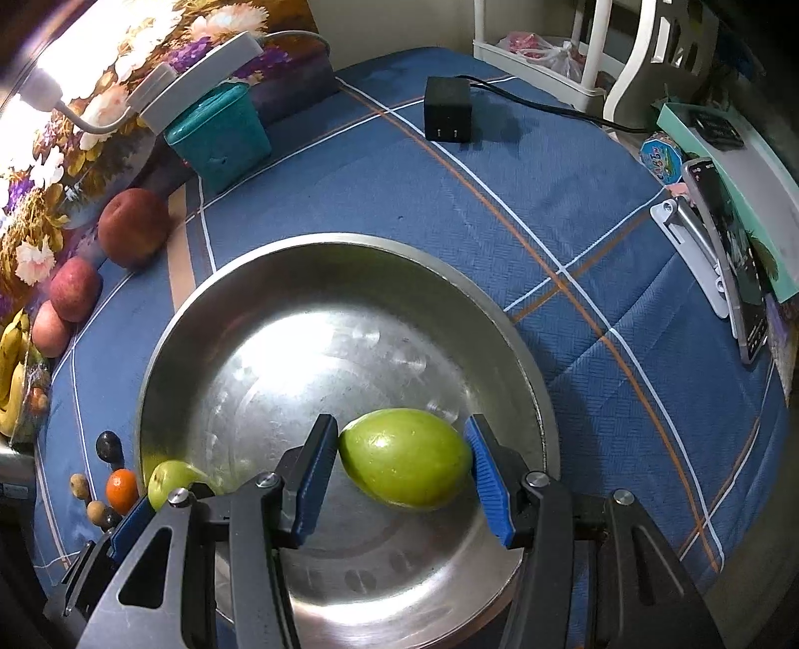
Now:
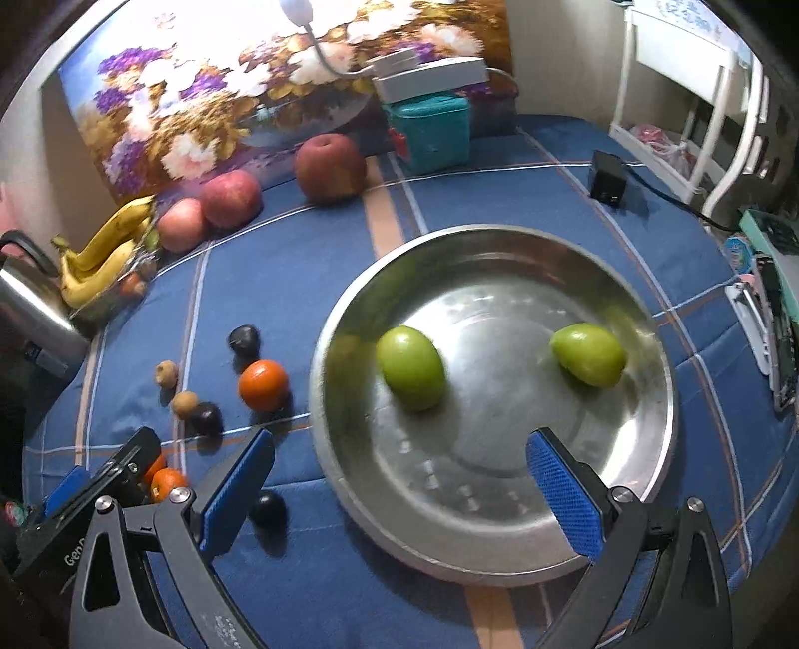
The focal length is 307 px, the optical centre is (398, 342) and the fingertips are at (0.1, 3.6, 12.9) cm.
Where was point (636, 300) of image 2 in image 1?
[482, 301]
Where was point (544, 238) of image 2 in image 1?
[333, 243]
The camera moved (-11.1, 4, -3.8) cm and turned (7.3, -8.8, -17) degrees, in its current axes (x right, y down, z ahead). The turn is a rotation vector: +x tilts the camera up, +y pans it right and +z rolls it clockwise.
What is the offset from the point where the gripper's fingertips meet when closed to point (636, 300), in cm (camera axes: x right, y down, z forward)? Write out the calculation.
Same point in image 1: (482, 301)
Lens distortion: too large to triangulate
Depth by eye ≈ 16.8 cm
Right of the camera ≈ 17.0 cm
Down from the camera ≈ -3.0 cm
Offset = (right, down, depth) − fingertips = (17.0, -3.0, 16.8) − (0.1, 3.6, 12.9) = (16.9, -6.6, 3.9) cm
Between the fingers? no
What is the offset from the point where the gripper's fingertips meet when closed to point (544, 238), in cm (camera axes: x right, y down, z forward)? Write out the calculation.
Same point in image 1: (333, 243)
Lens distortion: too large to triangulate
Depth by eye ≈ 20.3 cm
Right of the camera ≈ 11.0 cm
Down from the camera ≈ -7.9 cm
Offset = (right, down, depth) − fingertips = (11.0, -7.9, 20.3) − (0.1, 3.6, 12.9) = (10.9, -11.5, 7.4) cm
Between the fingers? no
